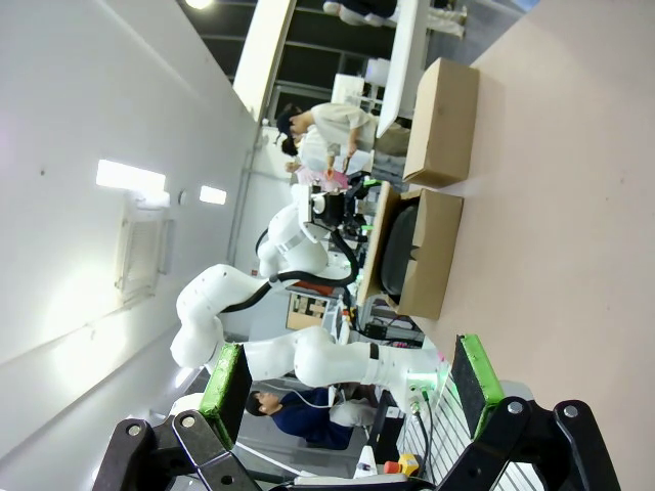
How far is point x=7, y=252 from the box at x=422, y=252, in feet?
6.3
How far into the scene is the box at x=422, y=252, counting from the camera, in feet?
2.2
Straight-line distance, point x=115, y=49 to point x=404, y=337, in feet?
9.1
